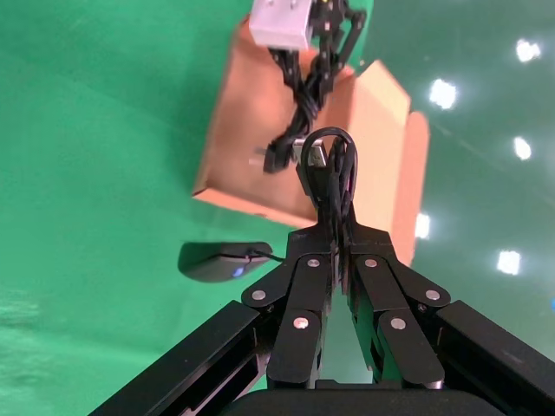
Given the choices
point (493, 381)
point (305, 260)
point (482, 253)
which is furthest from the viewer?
point (482, 253)

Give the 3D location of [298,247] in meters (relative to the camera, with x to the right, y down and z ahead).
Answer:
(0.007, 0.013, 0.128)

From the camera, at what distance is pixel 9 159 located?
396 mm

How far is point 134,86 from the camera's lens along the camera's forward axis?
454 millimetres

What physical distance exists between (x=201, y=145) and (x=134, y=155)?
3.12 inches

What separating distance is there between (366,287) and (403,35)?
2.322 feet

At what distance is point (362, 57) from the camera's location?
0.632 m

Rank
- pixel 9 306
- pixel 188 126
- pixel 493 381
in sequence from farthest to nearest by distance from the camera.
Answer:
1. pixel 188 126
2. pixel 9 306
3. pixel 493 381

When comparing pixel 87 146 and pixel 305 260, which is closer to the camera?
pixel 305 260

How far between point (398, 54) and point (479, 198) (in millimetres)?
344

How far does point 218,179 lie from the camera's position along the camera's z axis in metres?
0.491

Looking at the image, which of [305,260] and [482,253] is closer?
[305,260]

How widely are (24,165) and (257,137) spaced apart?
26.1 cm

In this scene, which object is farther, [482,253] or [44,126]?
[482,253]

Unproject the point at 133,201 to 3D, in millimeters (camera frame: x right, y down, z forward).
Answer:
(-160, -7, 444)

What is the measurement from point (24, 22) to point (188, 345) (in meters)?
0.458

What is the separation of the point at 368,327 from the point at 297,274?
0.082ft

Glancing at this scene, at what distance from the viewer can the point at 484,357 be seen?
0.258ft

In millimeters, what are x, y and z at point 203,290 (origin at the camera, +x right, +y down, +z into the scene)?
(-89, 101, 470)

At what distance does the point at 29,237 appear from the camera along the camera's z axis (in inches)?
15.64

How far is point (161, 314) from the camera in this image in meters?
0.447

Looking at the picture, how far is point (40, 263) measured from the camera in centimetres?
39.9

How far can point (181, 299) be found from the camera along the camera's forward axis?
45.8 centimetres
